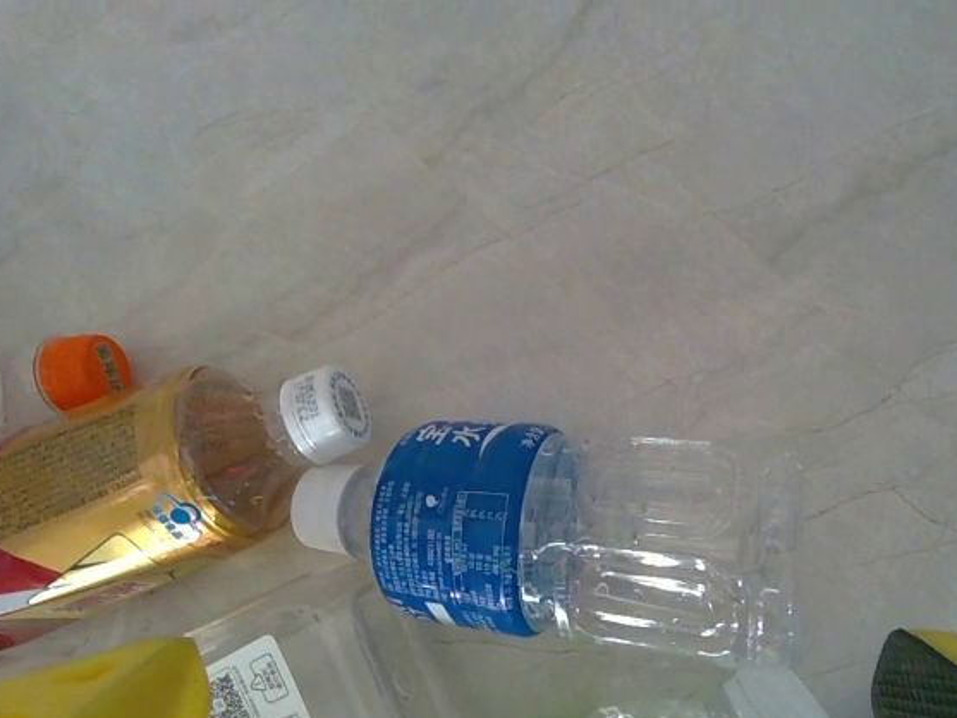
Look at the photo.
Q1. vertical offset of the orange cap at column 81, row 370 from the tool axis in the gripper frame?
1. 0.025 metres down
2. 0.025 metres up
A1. 1

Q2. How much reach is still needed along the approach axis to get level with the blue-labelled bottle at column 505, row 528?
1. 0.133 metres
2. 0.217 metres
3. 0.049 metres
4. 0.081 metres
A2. 4

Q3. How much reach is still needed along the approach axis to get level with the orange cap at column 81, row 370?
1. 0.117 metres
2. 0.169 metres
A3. 2

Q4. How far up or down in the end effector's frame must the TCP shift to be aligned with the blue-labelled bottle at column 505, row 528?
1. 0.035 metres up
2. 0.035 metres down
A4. 2

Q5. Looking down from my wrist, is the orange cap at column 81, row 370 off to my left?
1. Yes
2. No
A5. 1

